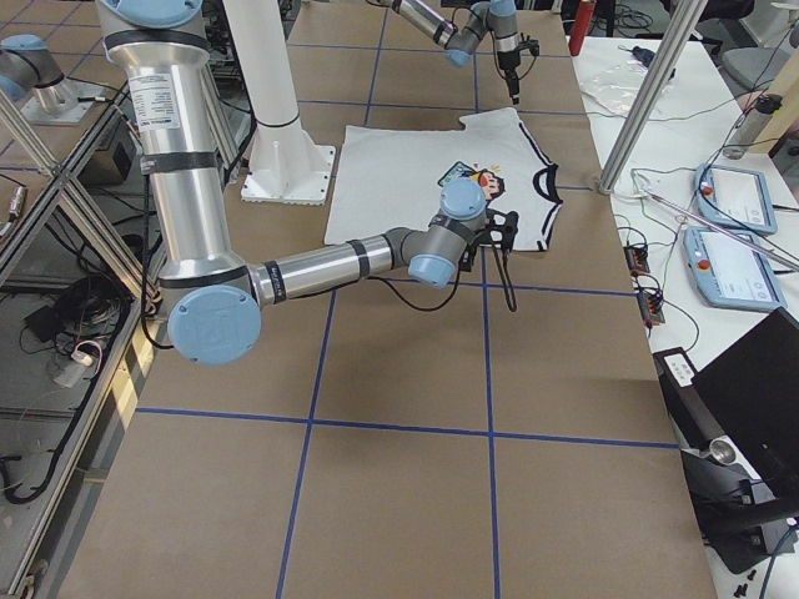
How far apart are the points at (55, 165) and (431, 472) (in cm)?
154.9
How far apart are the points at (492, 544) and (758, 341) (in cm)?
61.9
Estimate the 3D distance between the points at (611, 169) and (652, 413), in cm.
72.5
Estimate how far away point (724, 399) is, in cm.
94.5
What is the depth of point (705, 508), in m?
1.000
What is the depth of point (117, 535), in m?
0.893
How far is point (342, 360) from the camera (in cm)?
111.0
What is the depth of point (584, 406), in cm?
104.0
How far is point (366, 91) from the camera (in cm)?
176.6
